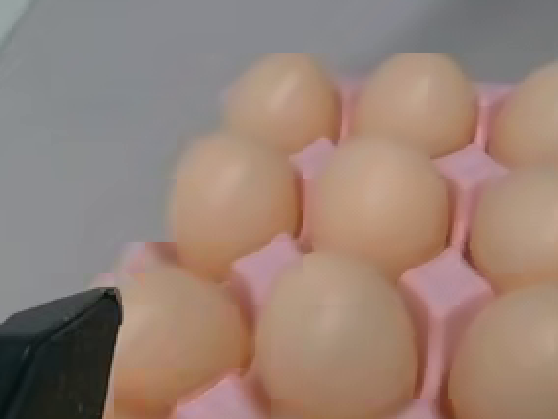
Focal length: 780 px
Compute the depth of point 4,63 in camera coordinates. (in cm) Close to 37.2 cm.
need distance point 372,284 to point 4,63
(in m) It comes to 0.261 m.
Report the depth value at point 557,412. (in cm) Depth: 14.5 cm.
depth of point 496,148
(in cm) Its depth is about 22.4 cm.
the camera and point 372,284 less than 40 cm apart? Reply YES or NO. YES
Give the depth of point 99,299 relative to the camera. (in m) Its depth is about 0.096 m.
